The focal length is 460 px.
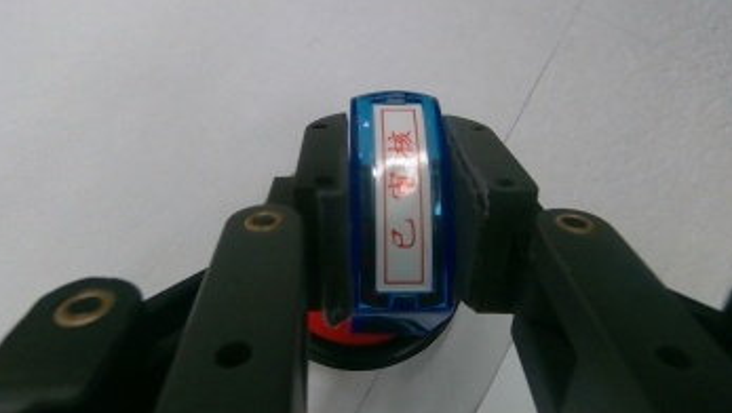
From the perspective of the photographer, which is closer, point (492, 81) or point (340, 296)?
point (340, 296)

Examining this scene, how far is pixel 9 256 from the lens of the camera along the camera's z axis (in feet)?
0.484

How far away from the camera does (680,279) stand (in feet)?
0.528

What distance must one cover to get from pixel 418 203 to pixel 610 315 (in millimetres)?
42

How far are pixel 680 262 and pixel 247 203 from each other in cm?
15.5

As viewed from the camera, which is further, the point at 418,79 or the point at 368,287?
the point at 418,79

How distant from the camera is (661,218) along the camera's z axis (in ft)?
0.553

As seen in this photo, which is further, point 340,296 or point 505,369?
point 505,369

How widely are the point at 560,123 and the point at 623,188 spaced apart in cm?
3.4

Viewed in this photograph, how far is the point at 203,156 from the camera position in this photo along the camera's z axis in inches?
6.47

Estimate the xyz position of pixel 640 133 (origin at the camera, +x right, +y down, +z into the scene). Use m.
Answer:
(0.109, -0.029, 0.181)

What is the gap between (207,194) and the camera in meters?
0.160

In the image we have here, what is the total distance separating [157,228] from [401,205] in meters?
0.100

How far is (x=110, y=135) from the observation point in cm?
16.5

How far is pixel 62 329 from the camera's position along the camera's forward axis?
0.057 meters

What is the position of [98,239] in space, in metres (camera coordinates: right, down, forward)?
(-0.090, 0.011, 0.152)

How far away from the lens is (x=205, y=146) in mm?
166
